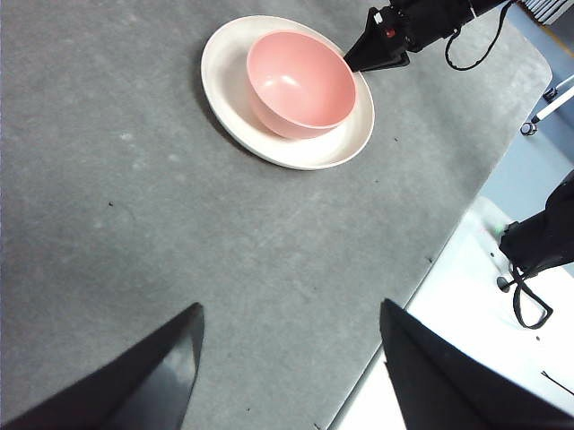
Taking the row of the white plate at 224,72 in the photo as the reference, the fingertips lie below it.
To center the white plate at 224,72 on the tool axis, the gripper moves 7.5 centimeters left and 6.2 centimeters up.
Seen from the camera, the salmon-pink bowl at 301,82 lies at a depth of 48.0 centimeters.
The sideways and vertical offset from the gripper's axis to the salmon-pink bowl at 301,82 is 0.8 centimeters right and 5.0 centimeters up.
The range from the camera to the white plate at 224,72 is 43.8 centimeters.
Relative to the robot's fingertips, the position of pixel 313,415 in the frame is lower.
